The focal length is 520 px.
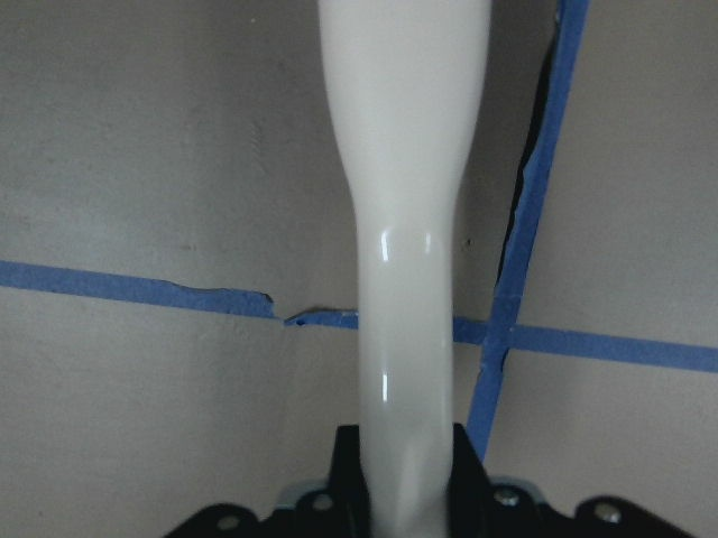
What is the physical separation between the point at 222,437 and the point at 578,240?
156 millimetres

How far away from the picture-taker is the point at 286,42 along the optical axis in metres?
0.16

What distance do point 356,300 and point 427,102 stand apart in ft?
0.28

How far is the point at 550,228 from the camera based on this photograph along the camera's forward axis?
17.9cm

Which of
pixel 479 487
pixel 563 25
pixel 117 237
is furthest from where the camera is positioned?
pixel 117 237

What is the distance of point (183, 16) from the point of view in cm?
16.2

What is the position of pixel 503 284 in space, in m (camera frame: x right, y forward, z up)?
(0.049, 0.185, -0.007)

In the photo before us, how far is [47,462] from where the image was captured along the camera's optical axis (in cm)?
21.5

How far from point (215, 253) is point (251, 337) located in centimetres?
3.5

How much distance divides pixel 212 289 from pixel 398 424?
0.302ft

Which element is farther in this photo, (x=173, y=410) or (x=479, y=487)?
(x=173, y=410)

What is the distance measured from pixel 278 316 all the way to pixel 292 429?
0.05m

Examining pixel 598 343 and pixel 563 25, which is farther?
pixel 598 343

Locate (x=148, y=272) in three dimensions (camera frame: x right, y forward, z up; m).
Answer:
(-0.079, 0.188, -0.003)

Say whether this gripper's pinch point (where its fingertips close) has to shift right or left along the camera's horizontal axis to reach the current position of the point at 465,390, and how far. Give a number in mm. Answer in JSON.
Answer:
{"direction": "right", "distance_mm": 27}

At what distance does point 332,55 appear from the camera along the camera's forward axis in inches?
5.20

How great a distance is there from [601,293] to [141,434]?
18.6cm

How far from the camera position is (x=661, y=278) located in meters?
0.18

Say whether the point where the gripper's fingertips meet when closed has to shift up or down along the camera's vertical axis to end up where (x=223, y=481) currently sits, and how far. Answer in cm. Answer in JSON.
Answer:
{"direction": "down", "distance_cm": 3.0}

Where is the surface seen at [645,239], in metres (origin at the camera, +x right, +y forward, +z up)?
(0.097, 0.180, 0.009)

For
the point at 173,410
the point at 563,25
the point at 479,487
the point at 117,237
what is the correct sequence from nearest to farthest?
1. the point at 479,487
2. the point at 563,25
3. the point at 117,237
4. the point at 173,410

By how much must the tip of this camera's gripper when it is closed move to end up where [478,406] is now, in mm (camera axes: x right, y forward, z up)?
(33, 41, 5)

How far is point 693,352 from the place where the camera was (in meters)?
0.19

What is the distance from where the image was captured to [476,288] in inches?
7.33

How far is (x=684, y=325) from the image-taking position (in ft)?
0.62

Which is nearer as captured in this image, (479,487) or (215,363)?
(479,487)

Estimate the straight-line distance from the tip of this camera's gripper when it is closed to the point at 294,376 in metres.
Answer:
0.06
